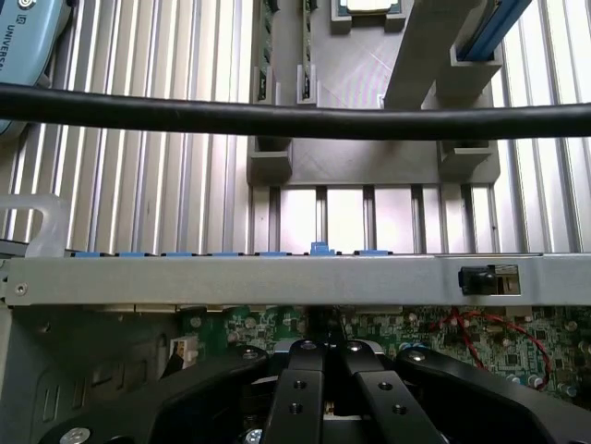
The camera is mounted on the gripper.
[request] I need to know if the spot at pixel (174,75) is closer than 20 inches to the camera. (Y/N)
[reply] Y
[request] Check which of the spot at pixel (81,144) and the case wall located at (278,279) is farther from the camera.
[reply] spot at pixel (81,144)
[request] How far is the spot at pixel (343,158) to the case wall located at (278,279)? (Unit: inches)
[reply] 8
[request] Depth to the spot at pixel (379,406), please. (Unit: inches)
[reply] 3
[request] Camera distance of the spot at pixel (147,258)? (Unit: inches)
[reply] 5
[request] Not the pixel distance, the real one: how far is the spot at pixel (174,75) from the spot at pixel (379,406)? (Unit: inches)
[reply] 13
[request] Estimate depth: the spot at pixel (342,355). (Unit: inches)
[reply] 4
